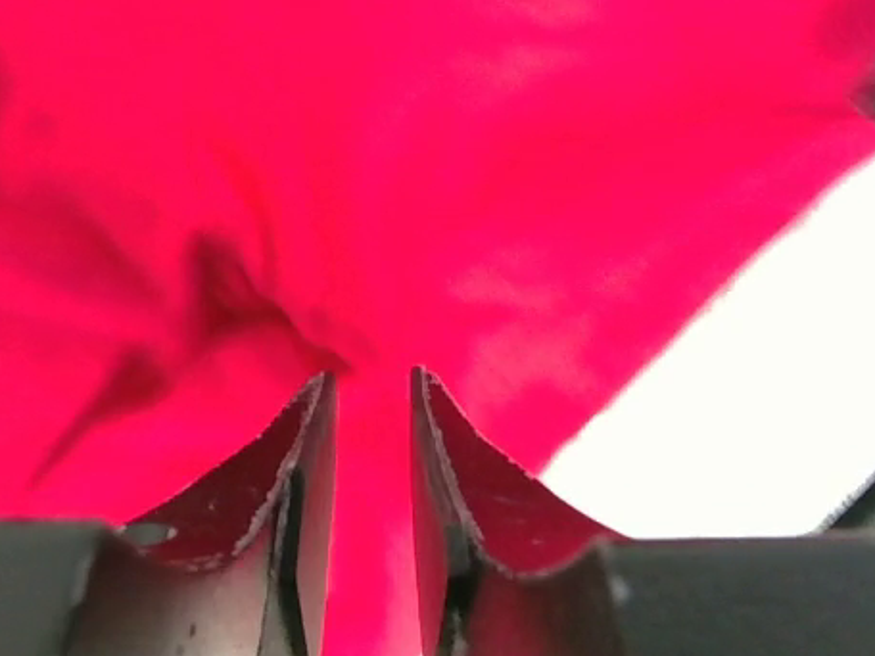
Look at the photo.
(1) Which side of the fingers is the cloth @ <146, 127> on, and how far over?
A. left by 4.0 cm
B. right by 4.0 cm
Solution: A
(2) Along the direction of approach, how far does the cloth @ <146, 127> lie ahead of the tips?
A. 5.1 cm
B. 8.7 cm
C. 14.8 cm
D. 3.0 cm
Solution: D
